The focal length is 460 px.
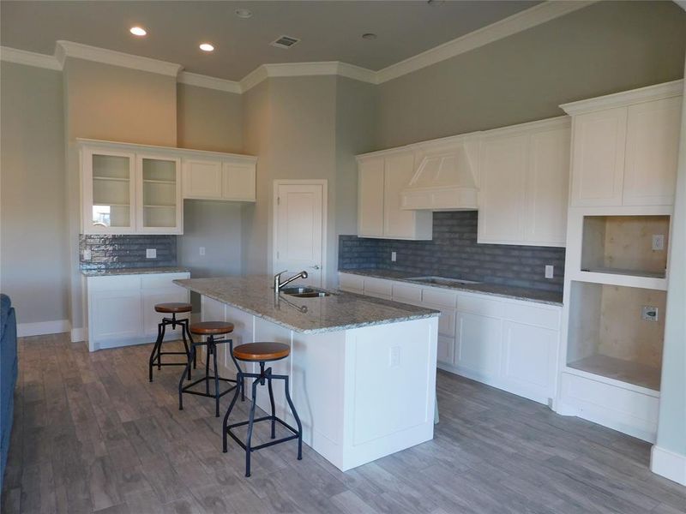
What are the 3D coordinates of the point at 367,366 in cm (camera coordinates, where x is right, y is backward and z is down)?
(15, -278, 67)

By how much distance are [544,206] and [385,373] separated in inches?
85.0

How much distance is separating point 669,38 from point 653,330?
2.19 m

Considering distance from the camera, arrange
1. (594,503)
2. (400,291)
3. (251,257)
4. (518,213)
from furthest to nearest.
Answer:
(251,257) > (400,291) > (518,213) > (594,503)

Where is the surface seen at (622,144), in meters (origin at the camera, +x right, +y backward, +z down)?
(1.96, -3.18, -0.79)

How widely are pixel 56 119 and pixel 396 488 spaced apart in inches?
229

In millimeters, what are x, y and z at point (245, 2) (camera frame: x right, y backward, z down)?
(-888, -4156, -2321)

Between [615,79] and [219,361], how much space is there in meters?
4.26

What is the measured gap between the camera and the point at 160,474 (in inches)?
105

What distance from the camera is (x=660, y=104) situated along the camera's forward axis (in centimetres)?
297

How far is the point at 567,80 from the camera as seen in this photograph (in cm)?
404

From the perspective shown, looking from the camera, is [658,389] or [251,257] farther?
[251,257]

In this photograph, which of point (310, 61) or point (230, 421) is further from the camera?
point (310, 61)

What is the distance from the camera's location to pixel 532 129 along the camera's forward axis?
399 centimetres

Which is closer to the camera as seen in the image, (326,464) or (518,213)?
(326,464)

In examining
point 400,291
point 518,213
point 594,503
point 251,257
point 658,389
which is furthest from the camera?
point 251,257

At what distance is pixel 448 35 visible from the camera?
478cm

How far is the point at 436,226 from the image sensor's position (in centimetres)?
536

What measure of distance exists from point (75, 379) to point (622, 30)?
5.58 m

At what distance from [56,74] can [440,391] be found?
5.84m

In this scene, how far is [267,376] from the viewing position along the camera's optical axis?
281cm

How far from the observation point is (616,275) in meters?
3.23

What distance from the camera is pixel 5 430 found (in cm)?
251
